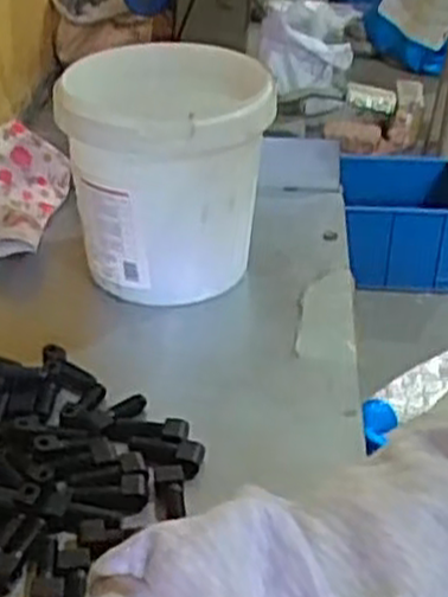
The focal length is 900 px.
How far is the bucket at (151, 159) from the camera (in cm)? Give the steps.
Edges: (164, 43), (164, 306)
Actual size ≈ 16.0 cm
Size in pixels = 306 - 43 = 263 px
Depth = focal length × actual size / size in pixels = 900 × 16.0 / 263 = 54.8 cm
